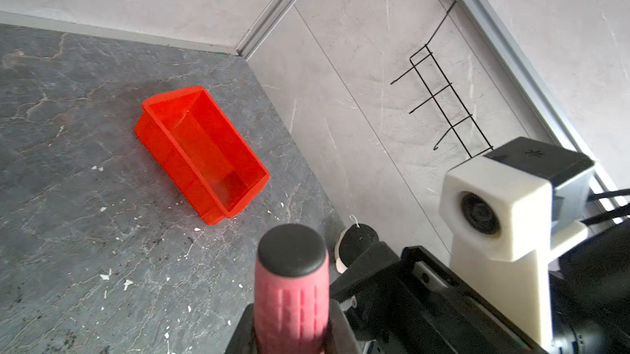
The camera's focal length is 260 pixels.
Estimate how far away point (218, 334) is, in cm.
35.2
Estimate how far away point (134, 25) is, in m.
0.50
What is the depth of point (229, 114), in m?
0.59
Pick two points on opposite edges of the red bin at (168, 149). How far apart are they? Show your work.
True span ≈ 13.8 cm
Opposite edges: (168, 175), (232, 125)
Span in the image = √((232 - 168)² + (175 - 125)²) = 81 px
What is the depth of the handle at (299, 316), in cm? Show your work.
True span ≈ 1.9 cm
Opposite edges: (254, 315), (328, 318)
Span in the image = √((328 - 254)² + (318 - 315)²) = 74 px
Distance from the camera = focal length × true span / span in the image = 260 × 1.9 / 74 = 6.7 cm
